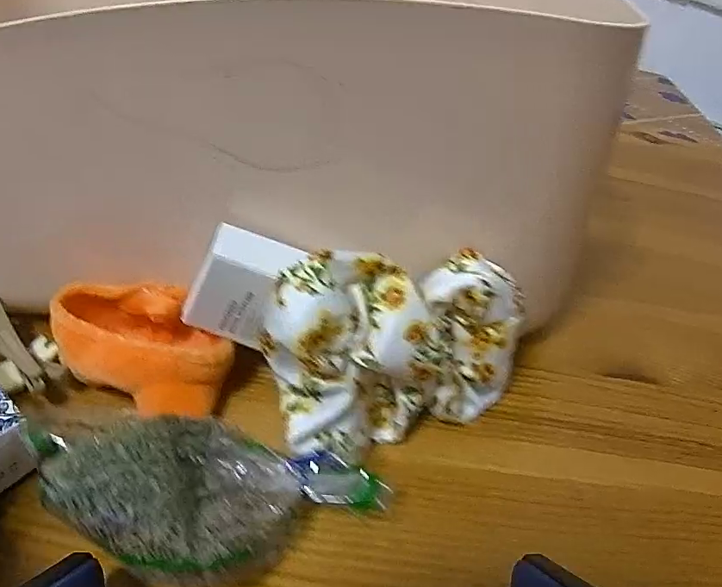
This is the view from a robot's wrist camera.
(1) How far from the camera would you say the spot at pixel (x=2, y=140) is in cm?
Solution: The spot at pixel (x=2, y=140) sits about 17 cm away.
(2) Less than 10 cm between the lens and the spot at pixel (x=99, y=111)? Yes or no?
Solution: No.
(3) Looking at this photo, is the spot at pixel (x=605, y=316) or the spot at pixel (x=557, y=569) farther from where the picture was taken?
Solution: That's the spot at pixel (x=605, y=316).
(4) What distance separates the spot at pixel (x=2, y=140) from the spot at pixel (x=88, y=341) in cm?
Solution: Roughly 7 cm.
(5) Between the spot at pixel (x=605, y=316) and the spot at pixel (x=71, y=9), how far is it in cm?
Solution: Around 32 cm, point to point.
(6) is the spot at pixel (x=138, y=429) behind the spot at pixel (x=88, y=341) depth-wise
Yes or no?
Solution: No.
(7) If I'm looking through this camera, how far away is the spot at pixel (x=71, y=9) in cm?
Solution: Approximately 32 cm.
